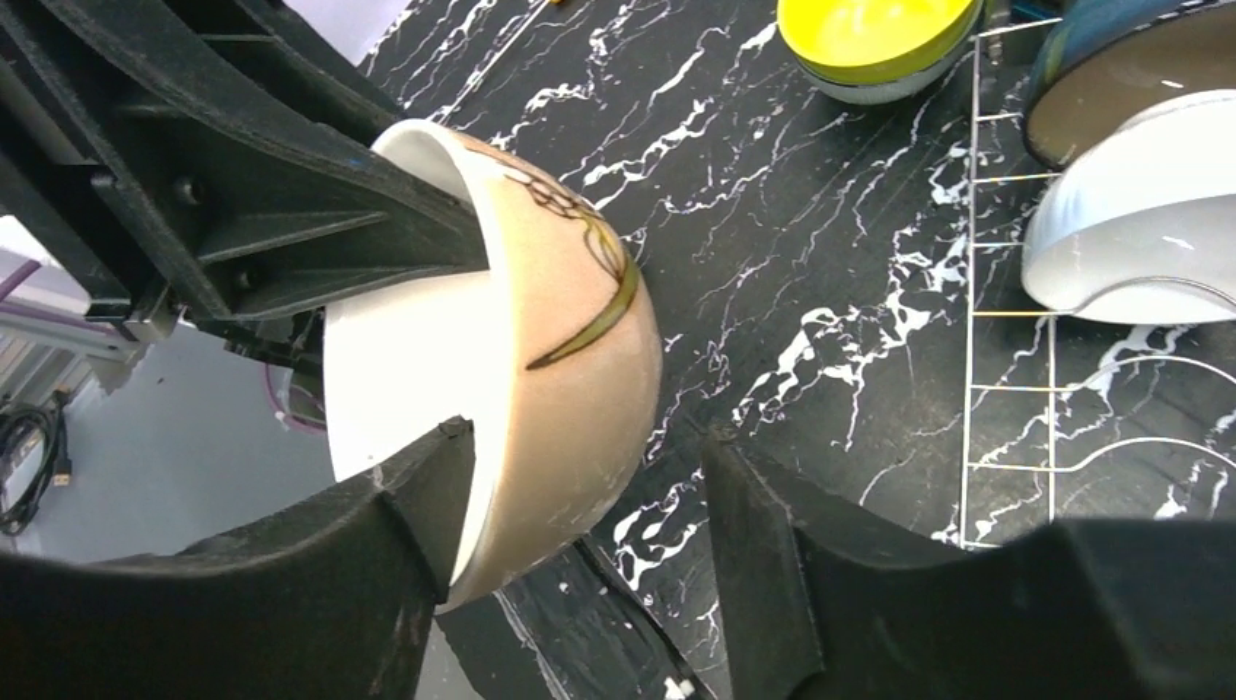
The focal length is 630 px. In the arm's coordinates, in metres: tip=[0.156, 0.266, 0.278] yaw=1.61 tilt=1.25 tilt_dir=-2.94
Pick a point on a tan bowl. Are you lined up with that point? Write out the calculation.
Tan bowl: at (516, 346)
Going straight down, the gripper lands at: (792, 519)
Gap right in the image ≈ 0.009 m (as if seen from straight overhead; perspective puts the point's pixel left of the landing spot)
Gap up in the image ≈ 0.005 m
Image right, in the arm's axes = (cos(yaw), sin(yaw)) = (cos(1.61), sin(1.61)) = (-0.039, 0.999)
Image up, in the arm's axes = (-sin(yaw), cos(yaw)) = (-0.999, -0.039)
Move = gap right * image right + gap up * image up = 0.009 * (-0.039, 0.999) + 0.005 * (-0.999, -0.039) = (-0.005, 0.009) m
Goal = tip + move = (0.156, 0.266) + (-0.005, 0.009) = (0.151, 0.275) m
Distance to move = sqrt((-0.005)^2 + 0.009^2) = 0.010 m
Lined up (within 0.02 m)? 0.010 < 0.02, so yes
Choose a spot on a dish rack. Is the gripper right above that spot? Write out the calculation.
Dish rack: at (1057, 368)
Going straight down, the gripper lands at: (792, 519)
Gap right in the image ≈ 0.149 m
Gap up in the image ≈ 0.072 m
Image right, in the arm's axes = (cos(yaw), sin(yaw)) = (cos(1.61), sin(1.61)) = (-0.039, 0.999)
Image up, in the arm's axes = (-sin(yaw), cos(yaw)) = (-0.999, -0.039)
Move = gap right * image right + gap up * image up = 0.149 * (-0.039, 0.999) + 0.072 * (-0.999, -0.039) = (-0.078, 0.146) m
Goal = tip + move = (0.156, 0.266) + (-0.078, 0.146) = (0.078, 0.412) m
Distance to move = sqrt((-0.078)^2 + 0.146^2) = 0.166 m
Lined up (within 0.02 m)? 0.166 >= 0.02, so no
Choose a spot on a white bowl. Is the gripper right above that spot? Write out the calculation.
White bowl: at (1156, 273)
Going straight down, the gripper lands at: (792, 519)
Gap right in the image ≈ 0.183 m
Gap up in the image ≈ 0.095 m
Image right, in the arm's axes = (cos(yaw), sin(yaw)) = (cos(1.61), sin(1.61)) = (-0.039, 0.999)
Image up, in the arm's axes = (-sin(yaw), cos(yaw)) = (-0.999, -0.039)
Move = gap right * image right + gap up * image up = 0.183 * (-0.039, 0.999) + 0.095 * (-0.999, -0.039) = (-0.102, 0.179) m
Goal = tip + move = (0.156, 0.266) + (-0.102, 0.179) = (0.054, 0.445) m
Distance to move = sqrt((-0.102)^2 + 0.179^2) = 0.206 m
Lined up (within 0.02 m)? 0.206 >= 0.02, so no
